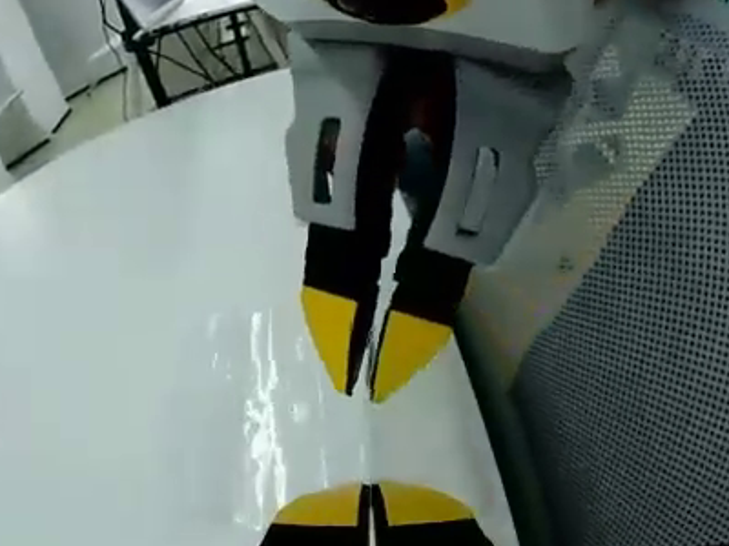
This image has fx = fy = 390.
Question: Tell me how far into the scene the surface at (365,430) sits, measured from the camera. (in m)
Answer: 0.243 m

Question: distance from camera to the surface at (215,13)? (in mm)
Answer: 563 mm

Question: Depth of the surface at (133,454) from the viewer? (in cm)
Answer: 24.1 cm

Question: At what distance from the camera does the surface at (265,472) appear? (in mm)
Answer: 230 mm

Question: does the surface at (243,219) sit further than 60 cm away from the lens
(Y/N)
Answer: N

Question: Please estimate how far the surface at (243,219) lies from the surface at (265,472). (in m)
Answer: 0.252 m

